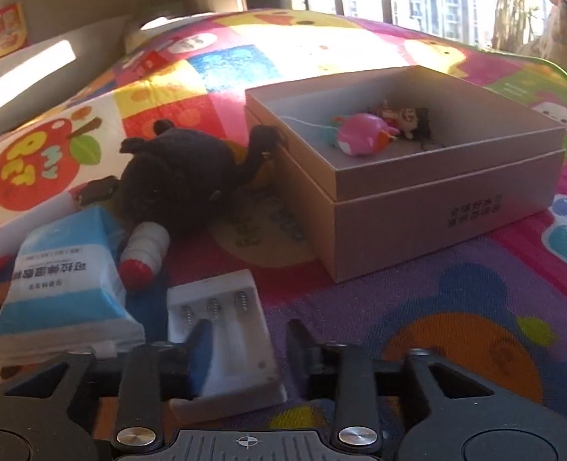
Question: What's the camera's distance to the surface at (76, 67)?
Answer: 105.6 centimetres

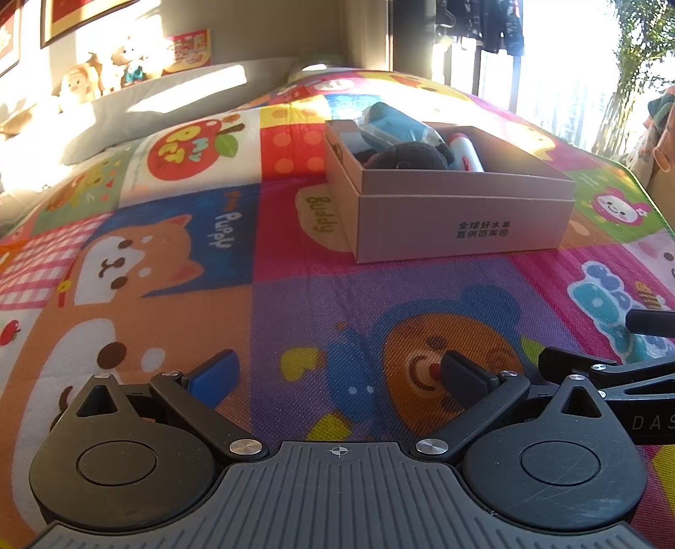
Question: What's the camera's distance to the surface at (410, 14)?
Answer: 92.8 centimetres

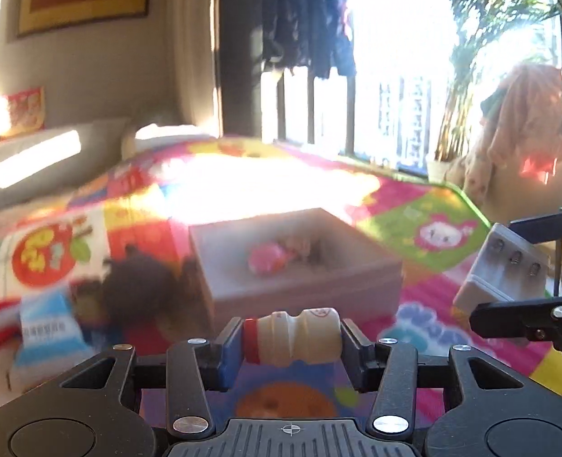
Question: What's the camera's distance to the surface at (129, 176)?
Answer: 65.6 centimetres

